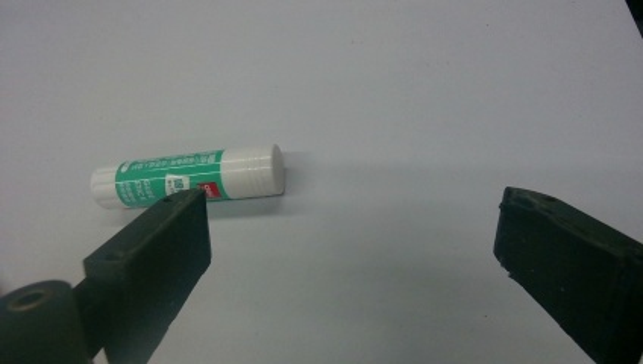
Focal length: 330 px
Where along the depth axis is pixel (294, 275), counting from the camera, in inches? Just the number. 6.0
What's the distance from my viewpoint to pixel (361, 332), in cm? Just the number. 13.6
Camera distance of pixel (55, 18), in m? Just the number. 0.293
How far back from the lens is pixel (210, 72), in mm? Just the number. 226
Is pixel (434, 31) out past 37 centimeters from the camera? nope
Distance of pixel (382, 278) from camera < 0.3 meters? yep
